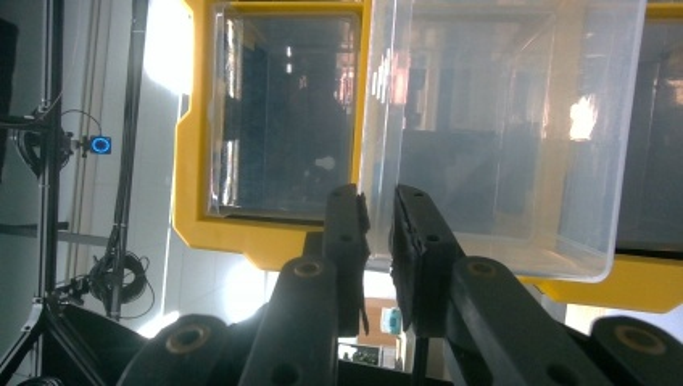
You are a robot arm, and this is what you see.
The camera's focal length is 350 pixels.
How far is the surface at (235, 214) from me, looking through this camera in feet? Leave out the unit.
0.7

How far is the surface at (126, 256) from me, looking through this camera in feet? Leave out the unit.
5.5

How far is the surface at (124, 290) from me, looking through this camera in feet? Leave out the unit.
5.5

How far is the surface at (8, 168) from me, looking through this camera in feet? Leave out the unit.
5.5

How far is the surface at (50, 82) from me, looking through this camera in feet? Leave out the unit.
4.1

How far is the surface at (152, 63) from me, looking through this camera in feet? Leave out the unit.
5.9

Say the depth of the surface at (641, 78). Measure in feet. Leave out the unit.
0.6

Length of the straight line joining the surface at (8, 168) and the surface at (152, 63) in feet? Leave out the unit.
2.7

